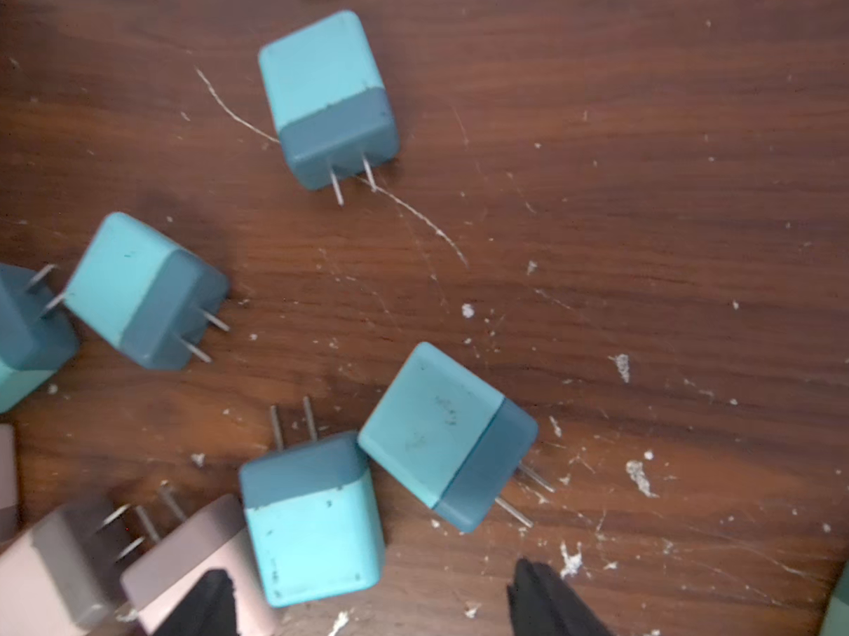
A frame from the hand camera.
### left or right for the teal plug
Left.

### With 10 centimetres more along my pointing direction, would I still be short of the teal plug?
No.

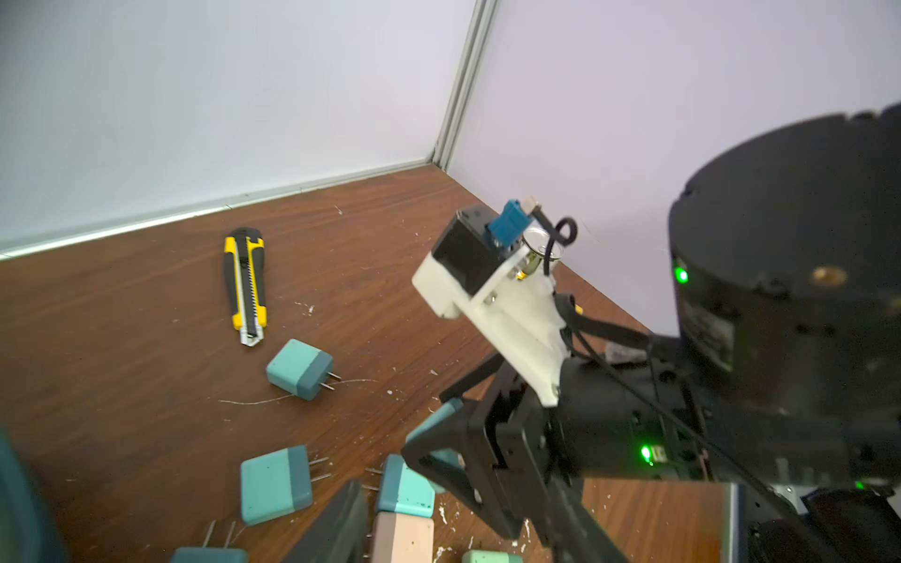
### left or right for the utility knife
Left.

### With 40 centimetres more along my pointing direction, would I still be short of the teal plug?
No.

